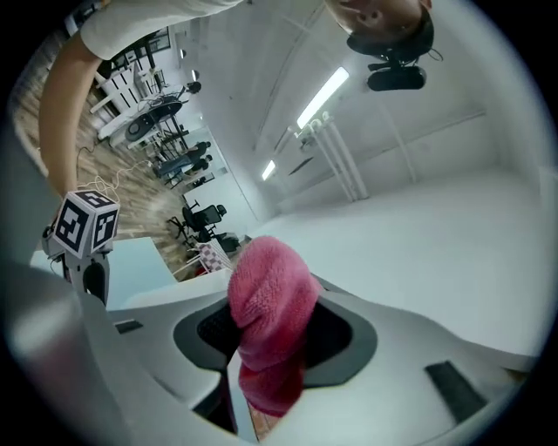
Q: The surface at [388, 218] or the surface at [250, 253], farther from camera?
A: The surface at [388, 218].
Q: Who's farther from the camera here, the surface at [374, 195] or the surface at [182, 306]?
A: The surface at [374, 195].
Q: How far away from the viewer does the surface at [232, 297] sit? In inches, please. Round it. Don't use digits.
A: Three inches.
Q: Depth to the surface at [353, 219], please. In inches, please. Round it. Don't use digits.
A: Forty-seven inches.
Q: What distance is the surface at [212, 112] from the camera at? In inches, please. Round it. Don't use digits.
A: One hundred fifty-eight inches.
